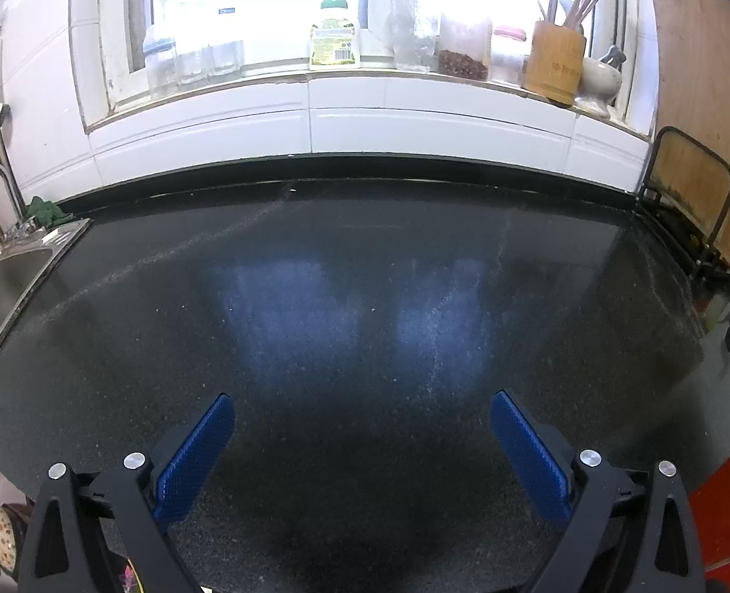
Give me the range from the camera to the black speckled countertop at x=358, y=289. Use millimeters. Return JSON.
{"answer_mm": 294}
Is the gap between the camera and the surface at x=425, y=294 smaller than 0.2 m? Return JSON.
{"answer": false}
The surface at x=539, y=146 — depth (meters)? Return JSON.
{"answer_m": 0.442}
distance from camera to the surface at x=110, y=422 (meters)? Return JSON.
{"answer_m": 0.178}
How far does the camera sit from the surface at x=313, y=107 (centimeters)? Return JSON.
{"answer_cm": 41.4}
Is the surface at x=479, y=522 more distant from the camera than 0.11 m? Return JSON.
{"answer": true}
